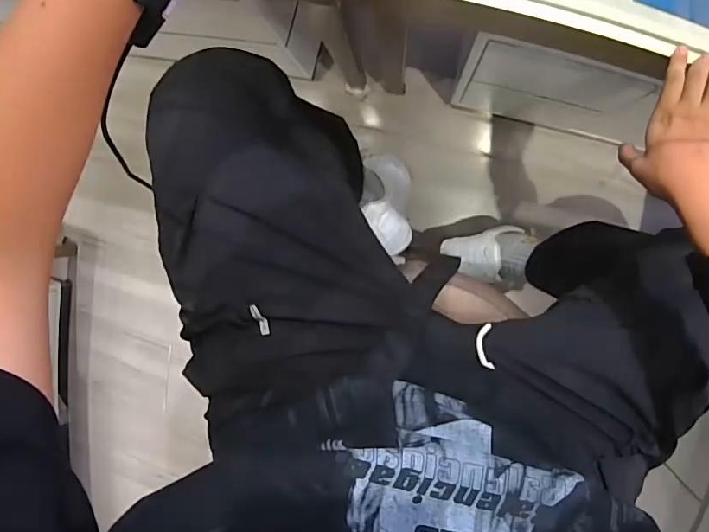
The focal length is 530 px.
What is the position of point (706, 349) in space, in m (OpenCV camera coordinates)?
(0.379, 0.099, 0.483)

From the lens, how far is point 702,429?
0.701m

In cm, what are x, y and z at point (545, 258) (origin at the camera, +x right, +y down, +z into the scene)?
(29.7, -1.0, 79.0)

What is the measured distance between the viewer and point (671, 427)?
0.465 meters

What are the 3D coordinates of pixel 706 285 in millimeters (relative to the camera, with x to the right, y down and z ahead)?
(300, 22, 385)

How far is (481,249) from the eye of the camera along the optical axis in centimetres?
88.1

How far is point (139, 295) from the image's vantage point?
4.166 feet

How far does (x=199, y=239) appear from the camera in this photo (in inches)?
19.56

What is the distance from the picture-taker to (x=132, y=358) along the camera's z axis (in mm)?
1281

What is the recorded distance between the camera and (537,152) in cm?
108.2

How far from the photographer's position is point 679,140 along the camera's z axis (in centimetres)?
40.7

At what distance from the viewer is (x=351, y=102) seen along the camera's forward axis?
116.9cm
